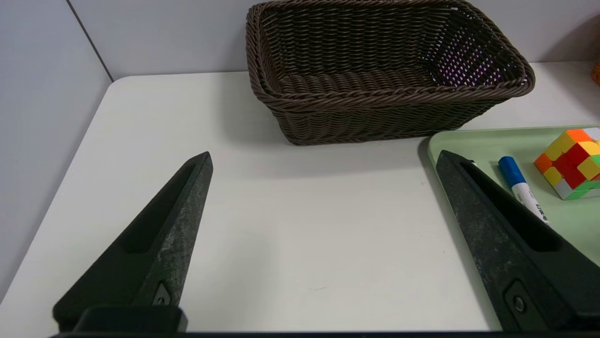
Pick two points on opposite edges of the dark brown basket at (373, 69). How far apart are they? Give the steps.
Physical size ≈ 29.6 cm
Edge pixels: (250, 75), (524, 59)
Apparent size = sqrt((524 - 250)^2 + (75 - 59)^2) = 274 px
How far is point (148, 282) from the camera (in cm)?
6.9
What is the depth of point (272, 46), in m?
0.41
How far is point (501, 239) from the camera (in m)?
0.08
